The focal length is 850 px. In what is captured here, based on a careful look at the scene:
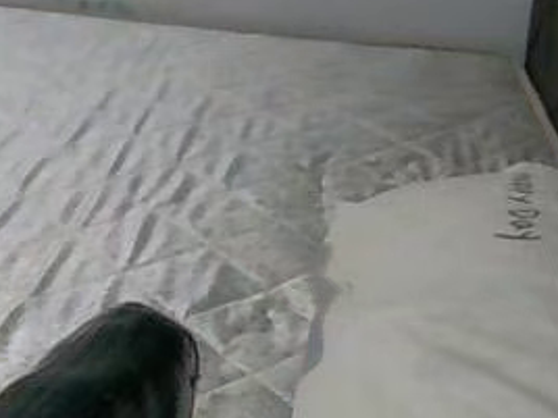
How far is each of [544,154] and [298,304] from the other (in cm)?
51.6

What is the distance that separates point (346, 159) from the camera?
1121 millimetres

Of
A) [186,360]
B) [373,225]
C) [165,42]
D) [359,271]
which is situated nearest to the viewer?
[186,360]

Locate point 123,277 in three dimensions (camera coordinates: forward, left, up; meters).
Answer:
(0.853, 0.147, -0.068)

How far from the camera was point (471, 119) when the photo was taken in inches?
49.39

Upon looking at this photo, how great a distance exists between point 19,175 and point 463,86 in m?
0.699

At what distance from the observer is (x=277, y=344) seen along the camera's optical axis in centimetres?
76.8

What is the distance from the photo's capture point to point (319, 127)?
120.7cm

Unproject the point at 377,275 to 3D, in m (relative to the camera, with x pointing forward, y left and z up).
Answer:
(0.622, -0.074, -0.049)

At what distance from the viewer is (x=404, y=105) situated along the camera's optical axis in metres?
1.292

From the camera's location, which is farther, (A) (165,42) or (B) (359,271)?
(A) (165,42)

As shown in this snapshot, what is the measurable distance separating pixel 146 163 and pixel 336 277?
463 mm

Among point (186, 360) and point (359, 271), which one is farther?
point (359, 271)

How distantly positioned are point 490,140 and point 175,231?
499mm

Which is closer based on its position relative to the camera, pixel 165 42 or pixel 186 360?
pixel 186 360

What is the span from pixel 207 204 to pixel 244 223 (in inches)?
2.34

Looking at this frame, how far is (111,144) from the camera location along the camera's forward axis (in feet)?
3.692

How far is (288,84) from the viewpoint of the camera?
1350mm

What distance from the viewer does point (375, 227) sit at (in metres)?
0.719

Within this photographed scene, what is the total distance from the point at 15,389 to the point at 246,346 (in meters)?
0.694

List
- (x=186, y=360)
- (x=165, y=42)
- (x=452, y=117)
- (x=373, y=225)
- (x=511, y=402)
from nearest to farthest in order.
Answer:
1. (x=186, y=360)
2. (x=511, y=402)
3. (x=373, y=225)
4. (x=452, y=117)
5. (x=165, y=42)

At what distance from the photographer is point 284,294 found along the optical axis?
0.837 metres

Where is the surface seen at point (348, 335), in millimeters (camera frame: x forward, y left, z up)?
(569, -48, -86)
